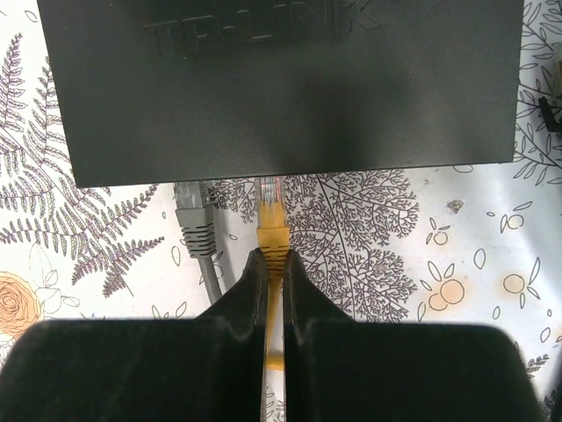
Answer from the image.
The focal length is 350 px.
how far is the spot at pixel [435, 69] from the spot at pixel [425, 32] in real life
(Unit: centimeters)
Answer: 1.1 centimetres.
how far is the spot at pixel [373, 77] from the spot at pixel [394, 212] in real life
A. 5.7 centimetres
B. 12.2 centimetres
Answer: A
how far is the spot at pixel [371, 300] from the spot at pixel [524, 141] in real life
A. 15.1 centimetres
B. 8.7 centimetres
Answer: B
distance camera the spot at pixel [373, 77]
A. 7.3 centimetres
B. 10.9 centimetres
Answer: B
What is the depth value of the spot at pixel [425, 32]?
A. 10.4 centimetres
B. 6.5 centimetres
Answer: A
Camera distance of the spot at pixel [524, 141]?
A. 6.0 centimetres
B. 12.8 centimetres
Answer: B
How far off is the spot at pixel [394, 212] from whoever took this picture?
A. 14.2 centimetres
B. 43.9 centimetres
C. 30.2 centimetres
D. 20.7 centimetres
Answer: A
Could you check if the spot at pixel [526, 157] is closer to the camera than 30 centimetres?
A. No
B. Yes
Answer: B
